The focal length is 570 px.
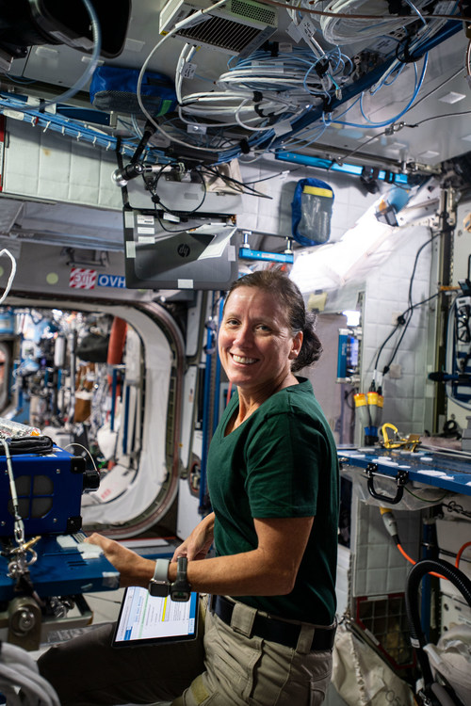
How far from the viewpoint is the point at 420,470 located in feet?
10.1

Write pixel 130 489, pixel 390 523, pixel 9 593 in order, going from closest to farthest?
1. pixel 9 593
2. pixel 390 523
3. pixel 130 489

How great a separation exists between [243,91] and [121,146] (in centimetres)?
85

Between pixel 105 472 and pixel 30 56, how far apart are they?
19.9 ft

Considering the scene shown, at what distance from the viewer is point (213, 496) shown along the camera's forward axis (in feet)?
6.50

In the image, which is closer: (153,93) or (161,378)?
(153,93)

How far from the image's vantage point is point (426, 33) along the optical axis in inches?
96.2

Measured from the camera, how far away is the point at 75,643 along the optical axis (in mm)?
2104

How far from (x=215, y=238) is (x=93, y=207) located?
79 cm

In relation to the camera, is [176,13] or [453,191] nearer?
[176,13]

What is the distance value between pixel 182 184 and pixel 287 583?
267 centimetres

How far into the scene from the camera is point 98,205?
355 cm

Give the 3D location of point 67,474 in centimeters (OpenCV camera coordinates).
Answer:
(-57, 42, 193)

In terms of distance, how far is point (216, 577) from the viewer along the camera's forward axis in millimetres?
1616

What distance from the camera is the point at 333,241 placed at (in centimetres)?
461

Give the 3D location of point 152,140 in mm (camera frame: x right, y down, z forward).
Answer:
(-502, -1278, 3404)

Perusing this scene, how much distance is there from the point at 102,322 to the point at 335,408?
597 cm

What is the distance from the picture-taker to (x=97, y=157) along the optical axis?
354 cm

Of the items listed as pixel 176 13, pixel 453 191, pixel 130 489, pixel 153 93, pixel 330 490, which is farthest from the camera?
pixel 130 489

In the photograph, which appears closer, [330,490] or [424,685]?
[330,490]

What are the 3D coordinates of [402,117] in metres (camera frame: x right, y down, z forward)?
(1.06, -1.50, 3.60)

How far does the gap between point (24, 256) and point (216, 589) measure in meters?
4.67

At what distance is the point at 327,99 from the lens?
9.68 ft
